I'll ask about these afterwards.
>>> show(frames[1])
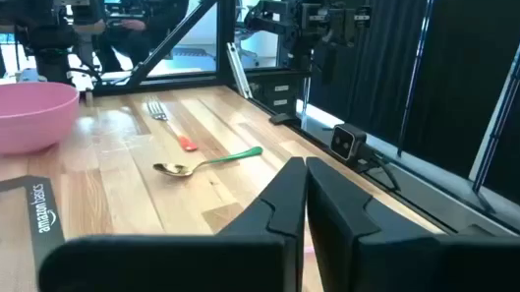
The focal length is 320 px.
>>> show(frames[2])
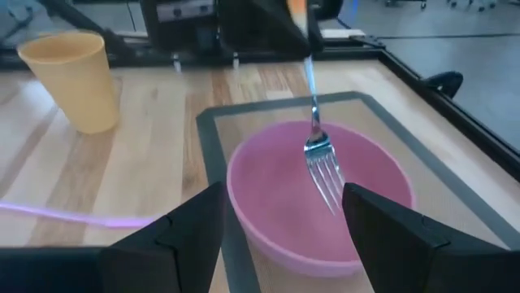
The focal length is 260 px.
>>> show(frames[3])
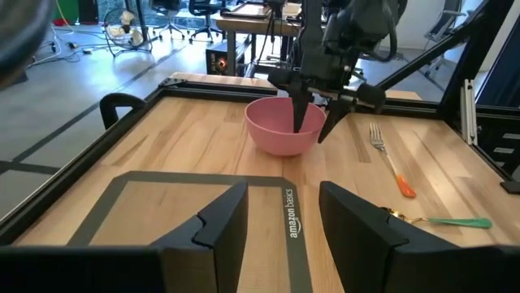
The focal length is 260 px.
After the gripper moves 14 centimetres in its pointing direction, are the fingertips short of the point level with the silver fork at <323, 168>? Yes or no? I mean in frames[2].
no
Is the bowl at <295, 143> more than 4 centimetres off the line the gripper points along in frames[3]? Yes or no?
yes
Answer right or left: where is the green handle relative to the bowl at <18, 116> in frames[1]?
right
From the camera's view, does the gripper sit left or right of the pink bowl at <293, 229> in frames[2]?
left
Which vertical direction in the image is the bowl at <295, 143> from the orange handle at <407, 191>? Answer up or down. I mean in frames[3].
up
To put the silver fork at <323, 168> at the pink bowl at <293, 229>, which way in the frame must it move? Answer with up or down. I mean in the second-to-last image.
down
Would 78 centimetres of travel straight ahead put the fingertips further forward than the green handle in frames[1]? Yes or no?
yes
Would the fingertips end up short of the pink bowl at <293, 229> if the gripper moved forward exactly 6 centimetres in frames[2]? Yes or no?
yes
